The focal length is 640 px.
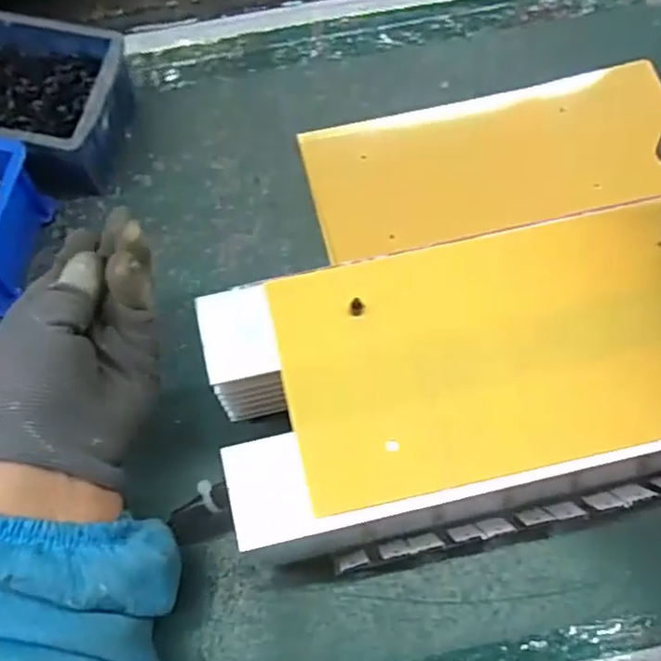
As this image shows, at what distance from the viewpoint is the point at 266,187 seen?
46.6cm

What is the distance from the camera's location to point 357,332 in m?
0.292

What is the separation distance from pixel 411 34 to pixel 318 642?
440 mm

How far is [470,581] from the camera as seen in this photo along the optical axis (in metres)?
0.347

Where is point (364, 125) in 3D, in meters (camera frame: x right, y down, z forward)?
(0.025, -0.139, 0.482)

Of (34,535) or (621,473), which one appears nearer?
(34,535)

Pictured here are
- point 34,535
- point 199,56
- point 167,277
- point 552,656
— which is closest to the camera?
point 34,535

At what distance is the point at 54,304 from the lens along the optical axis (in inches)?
12.42

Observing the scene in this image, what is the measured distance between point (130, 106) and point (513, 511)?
392 mm

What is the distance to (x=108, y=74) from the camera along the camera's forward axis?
0.439m

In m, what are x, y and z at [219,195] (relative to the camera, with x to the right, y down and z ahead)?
(-0.076, -0.088, 0.465)

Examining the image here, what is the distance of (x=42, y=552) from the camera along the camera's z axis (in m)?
0.266

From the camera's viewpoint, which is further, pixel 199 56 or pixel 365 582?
pixel 199 56

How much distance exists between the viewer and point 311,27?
0.529m

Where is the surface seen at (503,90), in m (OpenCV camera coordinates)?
(0.128, -0.170, 0.501)

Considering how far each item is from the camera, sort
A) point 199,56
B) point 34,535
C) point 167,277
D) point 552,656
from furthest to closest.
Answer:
point 199,56
point 167,277
point 552,656
point 34,535

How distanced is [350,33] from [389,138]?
0.103m

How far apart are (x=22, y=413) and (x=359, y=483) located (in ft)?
0.492

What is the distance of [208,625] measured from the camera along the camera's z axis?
0.342m

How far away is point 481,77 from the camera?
505 mm

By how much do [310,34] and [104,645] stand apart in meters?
0.449

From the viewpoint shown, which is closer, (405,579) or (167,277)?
(405,579)

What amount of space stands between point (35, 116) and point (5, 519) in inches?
11.62
